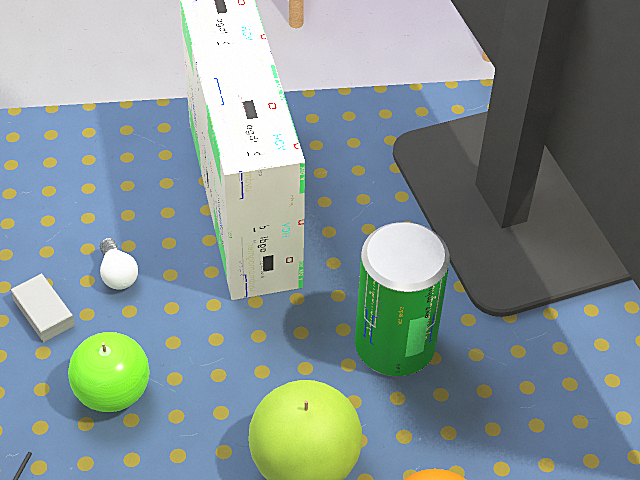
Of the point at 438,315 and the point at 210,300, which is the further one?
the point at 210,300

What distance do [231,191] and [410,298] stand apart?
157mm

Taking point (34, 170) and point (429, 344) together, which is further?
point (34, 170)

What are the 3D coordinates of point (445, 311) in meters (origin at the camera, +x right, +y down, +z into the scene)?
(0.105, 0.060, 1.052)

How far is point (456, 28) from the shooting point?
2.447m

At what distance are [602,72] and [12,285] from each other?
1.686 feet

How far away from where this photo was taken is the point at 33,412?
98.3 centimetres

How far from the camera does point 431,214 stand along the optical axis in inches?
43.56

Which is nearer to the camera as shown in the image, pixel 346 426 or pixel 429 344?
pixel 346 426

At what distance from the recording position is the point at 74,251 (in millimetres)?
1085

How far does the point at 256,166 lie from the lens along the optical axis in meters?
0.938

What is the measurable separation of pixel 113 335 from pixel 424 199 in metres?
0.313

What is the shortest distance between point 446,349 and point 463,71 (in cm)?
141.3

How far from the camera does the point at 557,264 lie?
1.074m

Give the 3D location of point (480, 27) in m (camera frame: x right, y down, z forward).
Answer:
(0.140, -0.185, 1.095)

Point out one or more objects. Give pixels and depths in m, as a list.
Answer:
- block (42, 307): 1.027 m
- bulb (117, 266): 1.038 m

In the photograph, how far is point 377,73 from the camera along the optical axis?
2.363 m

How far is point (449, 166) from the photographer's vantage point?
45.00 inches
